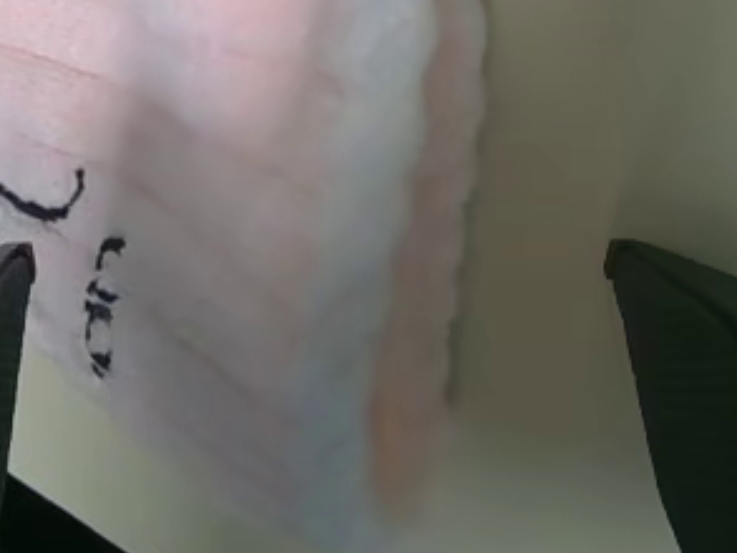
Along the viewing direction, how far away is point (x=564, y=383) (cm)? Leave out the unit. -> 14.6
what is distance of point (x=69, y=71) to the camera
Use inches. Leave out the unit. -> 6.0
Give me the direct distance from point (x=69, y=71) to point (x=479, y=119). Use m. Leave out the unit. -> 0.065
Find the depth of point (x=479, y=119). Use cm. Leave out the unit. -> 13.6
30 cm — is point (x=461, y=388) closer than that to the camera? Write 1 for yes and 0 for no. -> 1
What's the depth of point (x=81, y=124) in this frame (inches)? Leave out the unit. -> 6.1
